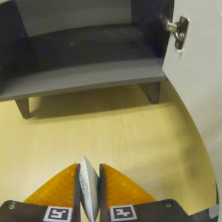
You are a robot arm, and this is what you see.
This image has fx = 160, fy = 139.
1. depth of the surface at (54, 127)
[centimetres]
33.4 centimetres
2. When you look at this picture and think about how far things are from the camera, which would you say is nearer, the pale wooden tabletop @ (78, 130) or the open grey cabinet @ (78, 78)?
The open grey cabinet
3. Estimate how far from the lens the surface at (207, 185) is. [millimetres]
245 millimetres
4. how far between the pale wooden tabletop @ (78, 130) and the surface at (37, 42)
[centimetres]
31.4 centimetres
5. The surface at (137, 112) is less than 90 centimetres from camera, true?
Yep
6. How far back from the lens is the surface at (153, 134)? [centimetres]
32.0 centimetres
